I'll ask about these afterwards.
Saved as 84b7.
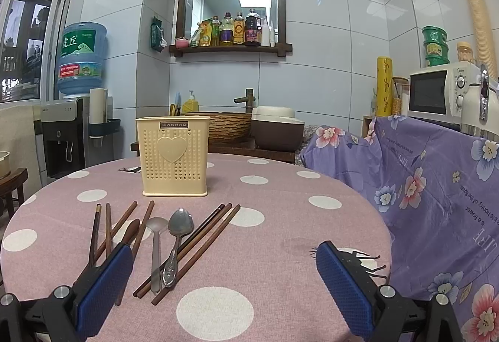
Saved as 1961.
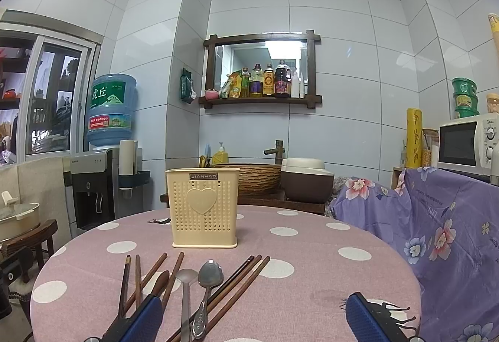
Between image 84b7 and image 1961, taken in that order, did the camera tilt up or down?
up
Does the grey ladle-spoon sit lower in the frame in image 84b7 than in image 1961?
no
